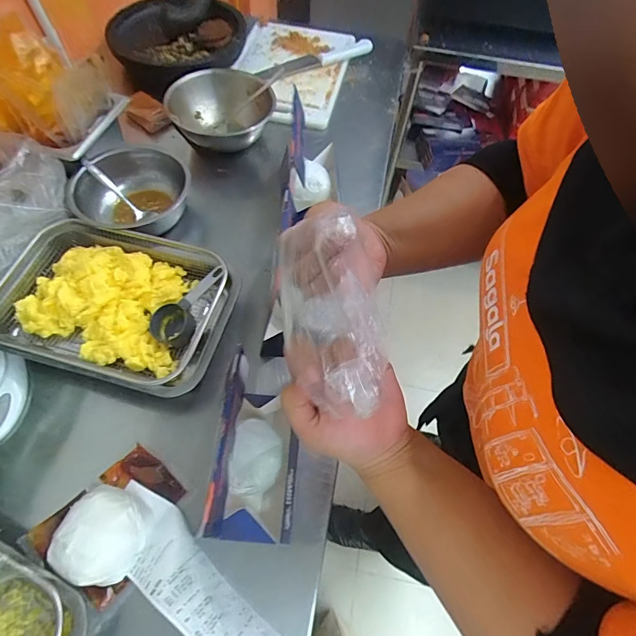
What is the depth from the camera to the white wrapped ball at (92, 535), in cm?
43.0
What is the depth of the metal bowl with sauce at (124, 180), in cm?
67.0
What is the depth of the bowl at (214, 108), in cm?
76.3
